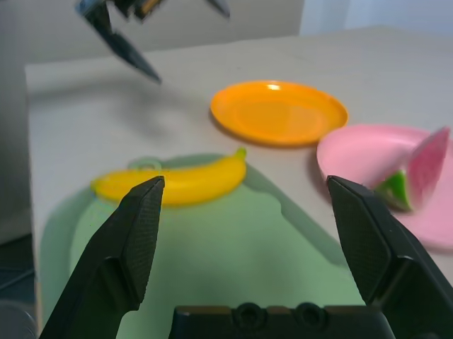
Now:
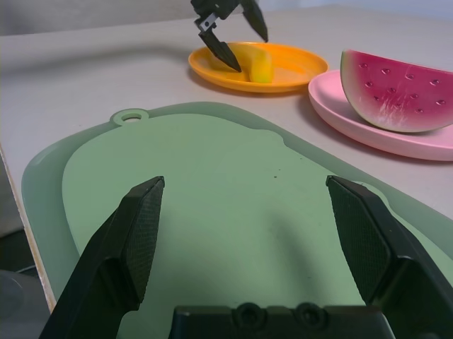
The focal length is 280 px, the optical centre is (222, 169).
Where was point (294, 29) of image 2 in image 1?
[326, 61]
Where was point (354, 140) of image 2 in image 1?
hidden
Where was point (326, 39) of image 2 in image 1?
[357, 76]
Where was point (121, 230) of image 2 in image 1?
on the gripper
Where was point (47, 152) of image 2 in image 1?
[68, 202]
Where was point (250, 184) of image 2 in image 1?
[237, 256]
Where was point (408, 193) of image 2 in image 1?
hidden
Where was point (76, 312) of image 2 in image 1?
on the gripper
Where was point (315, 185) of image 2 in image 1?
[301, 264]
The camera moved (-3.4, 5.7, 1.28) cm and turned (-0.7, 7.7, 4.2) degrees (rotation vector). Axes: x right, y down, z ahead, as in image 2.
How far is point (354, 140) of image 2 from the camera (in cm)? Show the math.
In image 1: hidden, so can't triangulate
Depth by eye ~ 26.8 cm
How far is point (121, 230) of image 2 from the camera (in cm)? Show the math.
In image 1: it moves with the camera, so can't triangulate
Depth by eye ~ 8.7 cm
